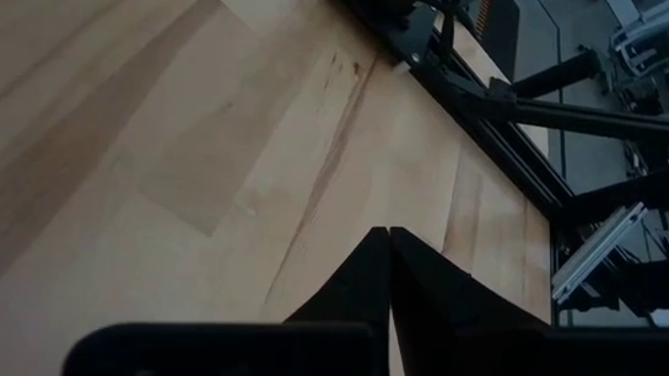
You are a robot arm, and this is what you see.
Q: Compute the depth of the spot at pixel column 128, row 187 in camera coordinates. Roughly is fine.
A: 21 cm
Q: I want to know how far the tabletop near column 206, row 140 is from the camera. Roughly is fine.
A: 25 cm
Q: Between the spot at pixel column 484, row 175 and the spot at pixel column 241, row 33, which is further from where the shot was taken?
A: the spot at pixel column 484, row 175
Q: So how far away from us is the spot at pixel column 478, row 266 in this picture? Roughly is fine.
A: 38 cm
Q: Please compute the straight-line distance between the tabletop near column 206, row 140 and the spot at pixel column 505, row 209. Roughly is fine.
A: 35 cm
